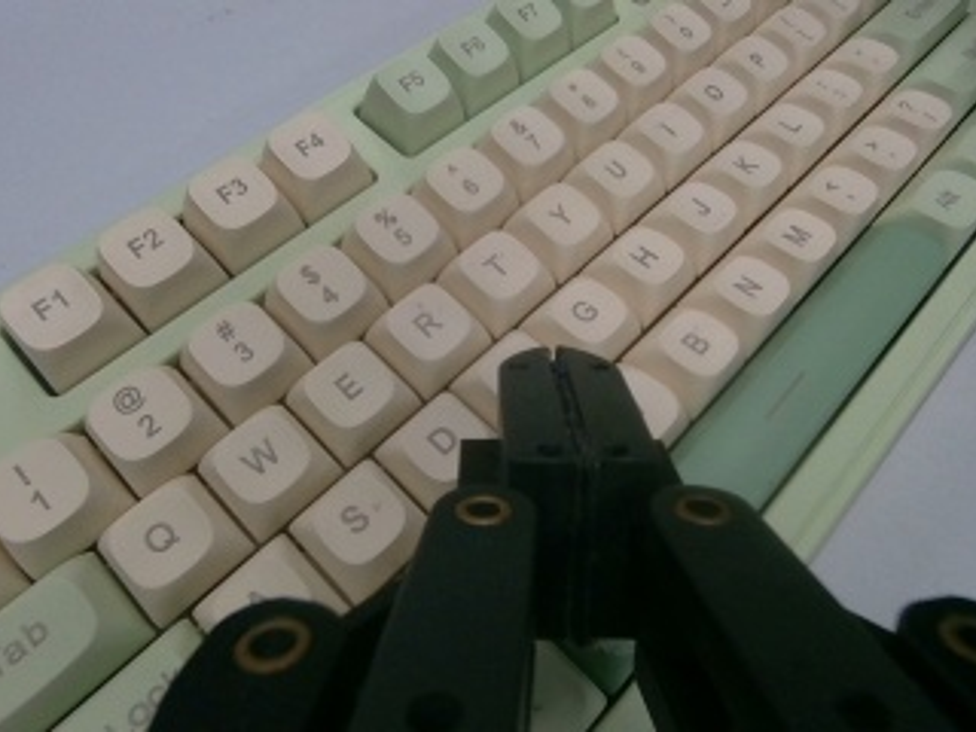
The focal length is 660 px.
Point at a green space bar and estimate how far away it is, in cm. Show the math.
Position in the image: (739, 449)
Edge pixels: (778, 331), (850, 393)
Apparent size = sqrt((850 - 778)^2 + (393 - 331)^2) = 95 px
True size: about 1.7 cm
Distance from the camera = focal length * true size / apparent size = 660 * 1.7 / 95 = 11.8 cm
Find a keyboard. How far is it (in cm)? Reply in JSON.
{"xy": [727, 190], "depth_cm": 14.7}
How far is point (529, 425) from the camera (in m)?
0.082
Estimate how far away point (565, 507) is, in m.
0.075
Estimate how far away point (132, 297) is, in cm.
11.9
